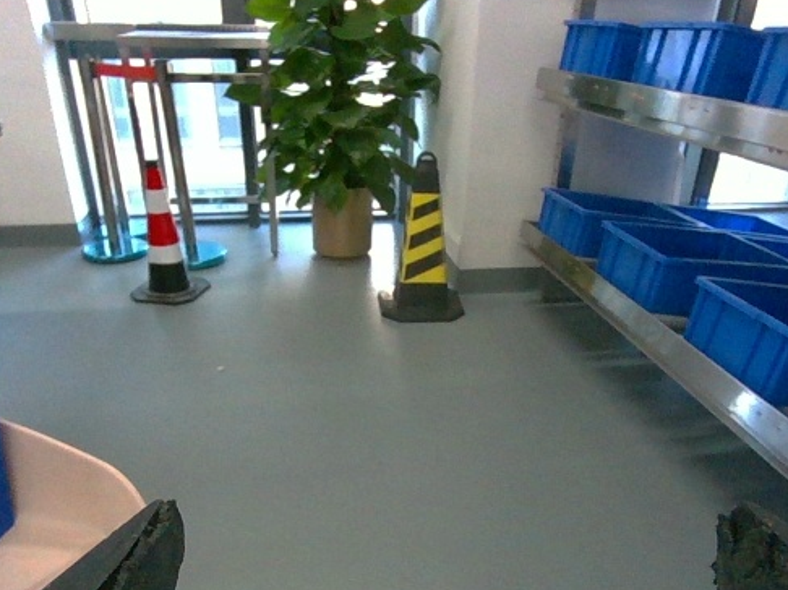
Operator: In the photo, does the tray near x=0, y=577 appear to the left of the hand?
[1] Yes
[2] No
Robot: [1]
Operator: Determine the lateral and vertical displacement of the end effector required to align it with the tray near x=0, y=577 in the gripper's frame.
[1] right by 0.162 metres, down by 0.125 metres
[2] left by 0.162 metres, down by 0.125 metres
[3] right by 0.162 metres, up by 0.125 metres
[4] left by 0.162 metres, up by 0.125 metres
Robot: [2]
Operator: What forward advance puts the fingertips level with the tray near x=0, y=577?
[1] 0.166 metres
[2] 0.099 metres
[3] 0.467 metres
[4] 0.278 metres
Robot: [2]
